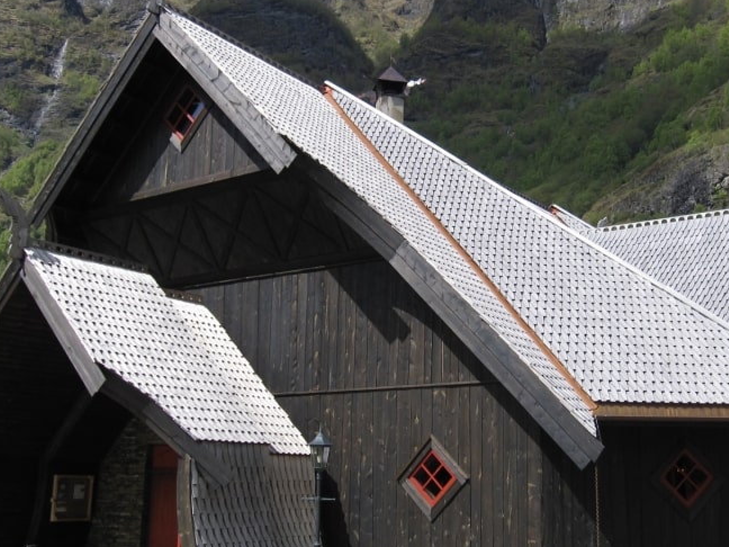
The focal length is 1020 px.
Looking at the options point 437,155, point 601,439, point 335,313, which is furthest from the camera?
point 437,155

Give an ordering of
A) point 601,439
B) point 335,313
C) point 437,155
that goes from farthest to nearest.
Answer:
point 437,155
point 335,313
point 601,439

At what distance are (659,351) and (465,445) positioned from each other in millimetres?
2935

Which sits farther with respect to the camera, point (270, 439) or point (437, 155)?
point (437, 155)

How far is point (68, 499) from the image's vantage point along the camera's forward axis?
16202 mm

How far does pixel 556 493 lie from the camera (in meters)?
12.4

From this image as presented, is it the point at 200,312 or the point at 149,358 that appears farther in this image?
the point at 200,312

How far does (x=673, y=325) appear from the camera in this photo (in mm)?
14031

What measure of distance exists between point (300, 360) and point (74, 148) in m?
5.19

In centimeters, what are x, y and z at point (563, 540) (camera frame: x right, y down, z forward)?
(243, 328, 1234)

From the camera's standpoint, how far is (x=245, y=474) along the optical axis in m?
13.0

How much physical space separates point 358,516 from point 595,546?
10.8 ft

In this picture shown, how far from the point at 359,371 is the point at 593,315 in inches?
133

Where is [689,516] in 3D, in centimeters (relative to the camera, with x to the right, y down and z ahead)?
(419, 313, 1294)

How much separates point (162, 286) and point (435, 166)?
513 centimetres

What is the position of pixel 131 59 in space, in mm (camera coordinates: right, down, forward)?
(-3673, -3377, 16220)

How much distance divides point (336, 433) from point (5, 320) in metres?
4.79

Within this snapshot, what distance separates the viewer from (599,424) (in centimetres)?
1255

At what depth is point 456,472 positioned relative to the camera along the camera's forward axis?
1306 centimetres

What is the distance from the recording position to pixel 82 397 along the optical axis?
15.9m

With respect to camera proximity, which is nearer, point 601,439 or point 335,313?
point 601,439

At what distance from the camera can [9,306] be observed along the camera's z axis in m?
13.9

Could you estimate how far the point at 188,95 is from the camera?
55.0 feet
